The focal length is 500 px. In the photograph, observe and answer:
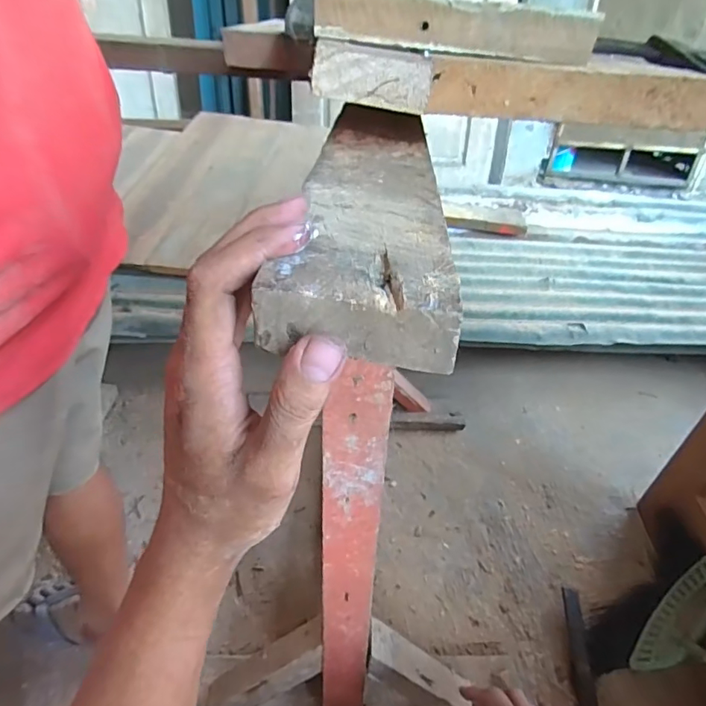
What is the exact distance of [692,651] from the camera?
0.81 meters

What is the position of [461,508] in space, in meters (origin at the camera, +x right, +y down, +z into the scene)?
(0.248, 0.353, 1.133)

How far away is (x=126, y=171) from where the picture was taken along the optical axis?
165.1 centimetres

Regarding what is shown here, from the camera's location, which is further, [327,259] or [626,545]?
[626,545]

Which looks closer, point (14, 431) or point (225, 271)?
point (225, 271)

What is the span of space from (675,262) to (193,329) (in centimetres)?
204.9

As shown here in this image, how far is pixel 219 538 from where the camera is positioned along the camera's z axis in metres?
0.23

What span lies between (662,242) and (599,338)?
81.3 cm

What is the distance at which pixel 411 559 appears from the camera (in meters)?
1.02

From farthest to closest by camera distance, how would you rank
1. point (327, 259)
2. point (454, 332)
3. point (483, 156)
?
point (483, 156)
point (327, 259)
point (454, 332)

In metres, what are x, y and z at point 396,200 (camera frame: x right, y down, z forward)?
(0.026, -0.091, 0.293)

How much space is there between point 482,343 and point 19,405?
3.646ft

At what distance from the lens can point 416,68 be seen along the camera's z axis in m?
0.30

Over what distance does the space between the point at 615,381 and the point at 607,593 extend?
0.74m

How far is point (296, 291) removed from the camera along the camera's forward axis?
19.3 cm

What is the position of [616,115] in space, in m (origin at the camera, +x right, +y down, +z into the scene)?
(0.178, -0.160, 0.331)

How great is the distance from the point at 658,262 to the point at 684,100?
1699mm

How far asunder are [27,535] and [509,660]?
75.3cm

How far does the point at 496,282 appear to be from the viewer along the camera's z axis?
1561 millimetres

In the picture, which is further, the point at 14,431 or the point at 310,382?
the point at 14,431

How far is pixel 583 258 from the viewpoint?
5.754 ft

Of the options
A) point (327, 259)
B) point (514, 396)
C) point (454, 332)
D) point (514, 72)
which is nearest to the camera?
point (454, 332)

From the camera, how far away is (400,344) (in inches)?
7.92
